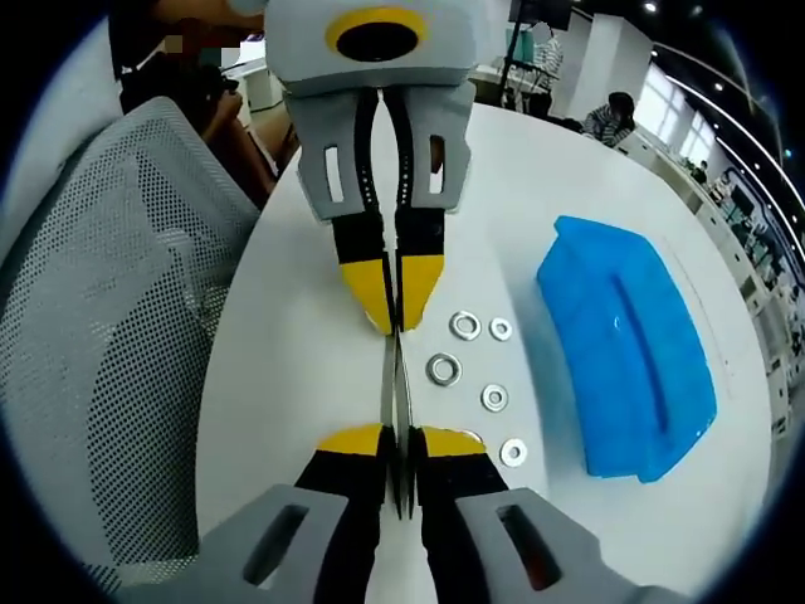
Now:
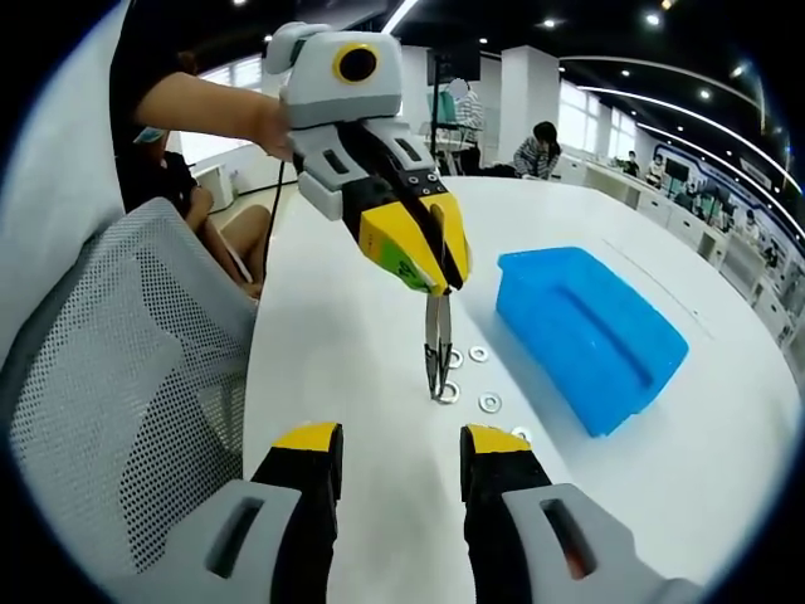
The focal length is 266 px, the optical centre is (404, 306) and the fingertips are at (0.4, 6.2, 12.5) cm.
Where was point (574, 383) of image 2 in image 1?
[593, 405]
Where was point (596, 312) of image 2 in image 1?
[642, 322]
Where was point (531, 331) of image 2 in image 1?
[568, 320]
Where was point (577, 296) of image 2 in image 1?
[629, 296]
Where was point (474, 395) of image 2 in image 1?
[478, 383]
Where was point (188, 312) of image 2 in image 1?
[180, 218]
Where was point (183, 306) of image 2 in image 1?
[176, 212]
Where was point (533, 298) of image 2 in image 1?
[582, 280]
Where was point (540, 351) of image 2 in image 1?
[570, 349]
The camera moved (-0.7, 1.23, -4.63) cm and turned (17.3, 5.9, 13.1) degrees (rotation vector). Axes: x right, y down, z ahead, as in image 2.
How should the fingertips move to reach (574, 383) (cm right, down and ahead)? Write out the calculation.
In image 1: (593, 405)
Lens distortion: large, but it mostly cancels out here
Without the rotation = (593, 405) rotated by (-17.3, -5.9, -13.1) degrees = (605, 449)
Shift in y = 449 − 383 = 66 px
Pixels from centre = 449 − 306 = 143 px
Depth = (focal length × move down − pixels from centre × move ahead) / shift = (266 × 1.23 − 143 × (-4.63)) / 66 = (327.18 − (-662.09)) / 66 = 989.27 / 66 = 15.0 cm
Right of the camera ≈ 11.6 cm
Down from the camera ≈ 5.3 cm
Offset = (right, down, depth) − fingertips = (11.6, 5.3, 15.0) − (0.4, 6.2, 12.5) = (11.2, -0.9, 2.5) cm
Between the fingers? no
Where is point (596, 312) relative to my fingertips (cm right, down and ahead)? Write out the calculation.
In image 1: (642, 322)
Lens distortion: too large to triangulate
Estimated depth ≈ 22.7 cm
Right of the camera ≈ 20.2 cm
Down from the camera ≈ 0.7 cm
Offset = (right, down, depth) − fingertips = (20.2, 0.7, 22.7) − (0.4, 6.2, 12.5) = (19.8, -5.5, 10.2) cm
Between the fingers? no
